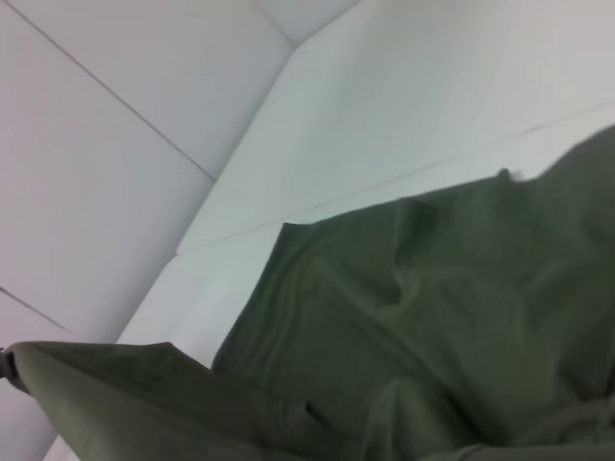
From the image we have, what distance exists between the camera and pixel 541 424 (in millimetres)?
330

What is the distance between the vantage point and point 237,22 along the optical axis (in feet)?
4.219

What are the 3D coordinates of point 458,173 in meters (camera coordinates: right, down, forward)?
(0.139, -0.057, 0.554)

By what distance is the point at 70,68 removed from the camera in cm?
105.0

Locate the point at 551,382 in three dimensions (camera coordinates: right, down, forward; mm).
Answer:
(139, 87, 342)

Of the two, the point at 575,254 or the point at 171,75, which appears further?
the point at 171,75

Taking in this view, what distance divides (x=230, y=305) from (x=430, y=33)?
1.545ft

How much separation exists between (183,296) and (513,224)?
0.589 meters

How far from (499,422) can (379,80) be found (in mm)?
613

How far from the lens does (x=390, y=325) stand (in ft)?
1.590

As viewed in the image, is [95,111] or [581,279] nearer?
[581,279]

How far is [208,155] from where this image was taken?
1194 mm

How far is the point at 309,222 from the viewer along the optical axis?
2.389ft

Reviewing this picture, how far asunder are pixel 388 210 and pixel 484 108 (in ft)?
0.463

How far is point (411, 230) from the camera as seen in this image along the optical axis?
1.795 ft

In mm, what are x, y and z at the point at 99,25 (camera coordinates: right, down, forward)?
(-394, -385, 1087)

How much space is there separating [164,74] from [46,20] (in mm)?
225

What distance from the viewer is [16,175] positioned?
975 millimetres

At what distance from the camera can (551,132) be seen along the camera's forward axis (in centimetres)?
49.2

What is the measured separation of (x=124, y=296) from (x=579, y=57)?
2.712ft
